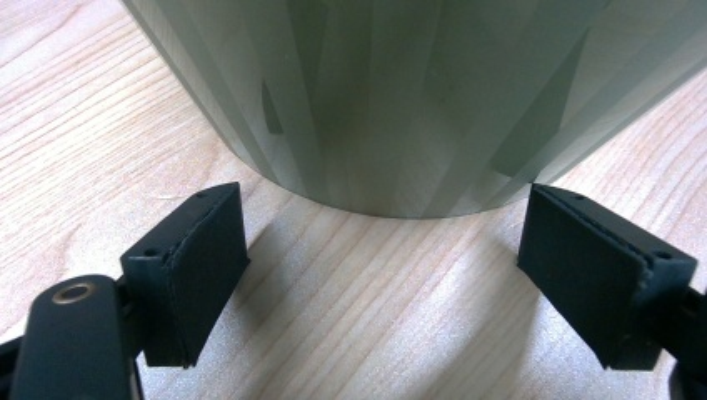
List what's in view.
Grey-green rounded container, two black gripper fingers, wood-grain surface
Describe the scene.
A large, smooth grey-green container with a curved base stands on a light wood-grain surface, partly cut off by the top of the photo. Two black gripper fingers reach in from the lower left and lower right, open and holding nothing. The container has faint vertical bands of light and dark on its side.
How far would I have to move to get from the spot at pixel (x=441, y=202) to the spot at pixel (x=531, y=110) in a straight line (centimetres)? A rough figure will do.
4
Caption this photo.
Gripper facing a grey-green container
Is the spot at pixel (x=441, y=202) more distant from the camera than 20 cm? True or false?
false
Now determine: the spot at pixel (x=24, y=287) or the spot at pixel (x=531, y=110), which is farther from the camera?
spot at pixel (x=24, y=287)
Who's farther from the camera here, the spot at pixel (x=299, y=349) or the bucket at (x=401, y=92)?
spot at pixel (x=299, y=349)
